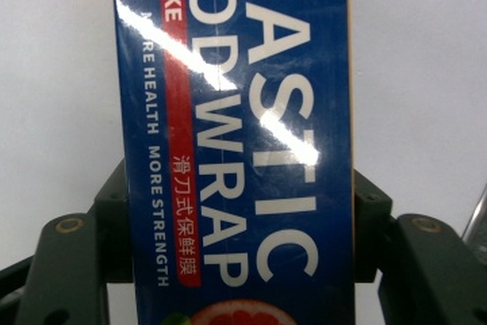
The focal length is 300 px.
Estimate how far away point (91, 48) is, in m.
0.110
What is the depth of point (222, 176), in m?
0.069
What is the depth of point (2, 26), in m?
0.109
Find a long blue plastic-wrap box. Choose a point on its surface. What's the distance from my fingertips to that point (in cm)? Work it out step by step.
Where the fingertips would meet: at (236, 179), depth ≈ 11.2 cm
Long blue plastic-wrap box: at (234, 163), depth ≈ 6.8 cm
Ahead = object depth − fingertip depth = 6.8 − 11.2 = -4.4 cm
Right of the fingertips ≈ -0.4 cm
Down from the fingertips ≈ -0.6 cm
Total distance = √(ahead² + right² + down²) = √((-4.4)² + (-0.4)² + (-0.6)²) = 4.5 cm
